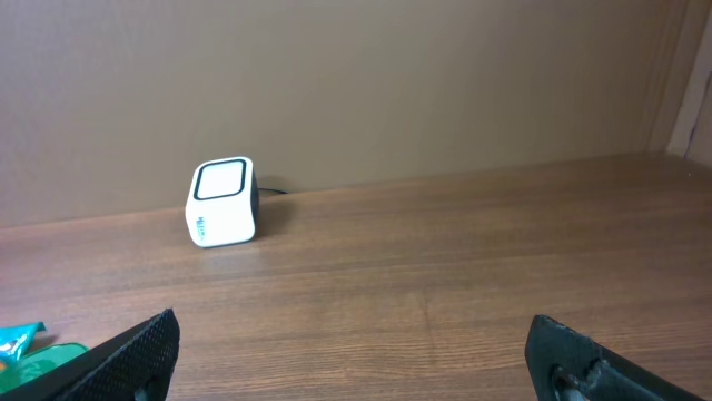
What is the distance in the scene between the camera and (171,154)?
23.80 inches

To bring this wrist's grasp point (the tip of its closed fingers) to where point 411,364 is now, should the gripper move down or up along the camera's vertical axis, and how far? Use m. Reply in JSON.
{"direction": "down", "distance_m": 0.102}

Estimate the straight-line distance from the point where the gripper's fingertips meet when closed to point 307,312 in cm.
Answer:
28.7

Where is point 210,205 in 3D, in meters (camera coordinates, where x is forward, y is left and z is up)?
(0.484, 0.191, -0.008)

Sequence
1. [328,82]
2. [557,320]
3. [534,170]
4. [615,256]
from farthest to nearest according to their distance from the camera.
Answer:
[534,170] > [328,82] > [615,256] > [557,320]

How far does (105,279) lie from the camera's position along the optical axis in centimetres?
46.3

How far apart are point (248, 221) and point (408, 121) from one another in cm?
29.7

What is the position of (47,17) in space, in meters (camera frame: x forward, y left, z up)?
(0.507, 0.432, 0.257)

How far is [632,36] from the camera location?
1.769ft

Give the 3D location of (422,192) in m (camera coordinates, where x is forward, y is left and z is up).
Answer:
(0.582, -0.112, 0.011)

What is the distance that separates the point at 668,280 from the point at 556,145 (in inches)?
12.60

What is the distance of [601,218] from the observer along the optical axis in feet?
1.490

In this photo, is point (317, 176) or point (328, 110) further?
point (317, 176)

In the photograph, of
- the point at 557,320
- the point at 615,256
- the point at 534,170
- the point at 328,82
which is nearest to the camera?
the point at 557,320

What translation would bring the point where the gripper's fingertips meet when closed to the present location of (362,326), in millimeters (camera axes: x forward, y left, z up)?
(246, -9, -86)

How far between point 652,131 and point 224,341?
0.729 m

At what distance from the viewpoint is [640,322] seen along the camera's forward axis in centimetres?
30.7

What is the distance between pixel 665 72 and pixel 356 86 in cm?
48.9

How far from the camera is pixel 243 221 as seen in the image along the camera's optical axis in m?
0.491

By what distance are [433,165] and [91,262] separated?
54.2cm

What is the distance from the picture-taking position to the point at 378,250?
0.450 metres

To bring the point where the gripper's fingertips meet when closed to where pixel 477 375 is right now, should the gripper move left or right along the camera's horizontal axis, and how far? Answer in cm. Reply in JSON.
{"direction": "right", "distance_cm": 9.8}

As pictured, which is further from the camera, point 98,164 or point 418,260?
point 98,164

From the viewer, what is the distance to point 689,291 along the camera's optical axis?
0.333 metres

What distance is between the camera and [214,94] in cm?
56.2

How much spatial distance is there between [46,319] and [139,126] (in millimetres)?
309

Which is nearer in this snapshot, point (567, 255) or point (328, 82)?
point (567, 255)
